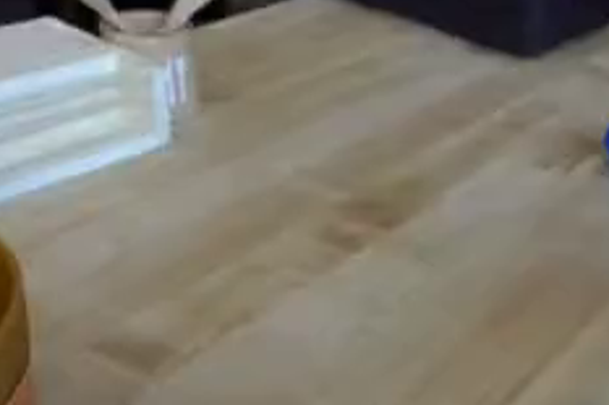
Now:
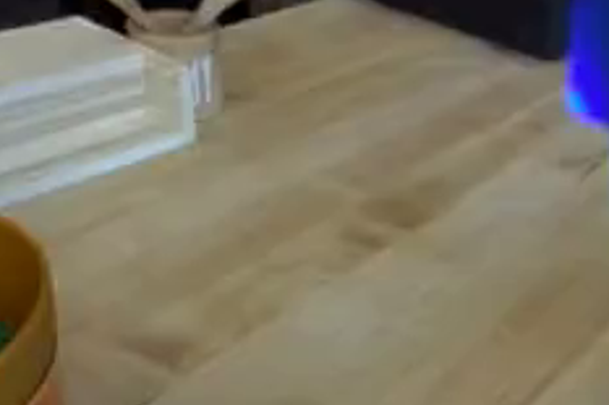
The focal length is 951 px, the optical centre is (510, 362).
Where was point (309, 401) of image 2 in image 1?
[288, 403]
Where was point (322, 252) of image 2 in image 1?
[300, 253]
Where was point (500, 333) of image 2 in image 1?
[480, 332]
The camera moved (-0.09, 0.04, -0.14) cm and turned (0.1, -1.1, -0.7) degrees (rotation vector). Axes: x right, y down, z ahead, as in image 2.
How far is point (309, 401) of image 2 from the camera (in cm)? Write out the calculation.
In image 1: (288, 403)
Lens distortion: small
Without the rotation = (288, 403) rotated by (-0.1, 1.1, 0.7) degrees = (307, 402)
Disparity in x = 307 - 309 = -2 px, too small to triangulate
Depth by eye ≈ 43.5 cm
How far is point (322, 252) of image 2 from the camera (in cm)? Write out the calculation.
In image 1: (300, 253)
Lens distortion: small
Without the rotation = (300, 253) rotated by (-0.1, 1.1, 0.7) degrees = (320, 253)
Disparity in x = 320 - 322 = -2 px, too small to triangulate
Depth by eye ≈ 54.0 cm
